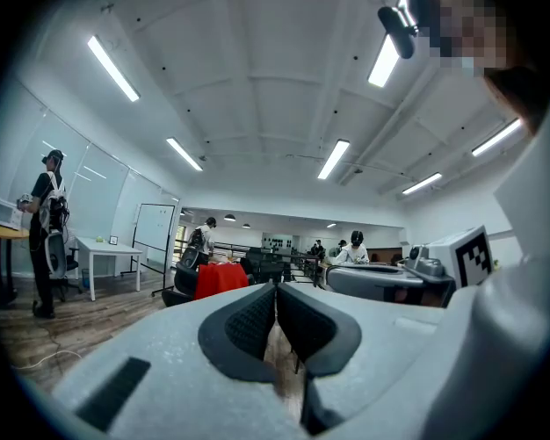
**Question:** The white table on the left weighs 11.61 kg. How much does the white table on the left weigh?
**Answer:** 11.61 kg

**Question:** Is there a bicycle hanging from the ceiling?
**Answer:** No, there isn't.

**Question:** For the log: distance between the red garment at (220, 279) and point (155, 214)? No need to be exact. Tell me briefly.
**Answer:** About 3.0 m.

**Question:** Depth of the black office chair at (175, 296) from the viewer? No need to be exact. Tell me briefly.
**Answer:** It's 0.5 m away.

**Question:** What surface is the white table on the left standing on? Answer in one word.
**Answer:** Floor

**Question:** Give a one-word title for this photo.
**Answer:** Workshop

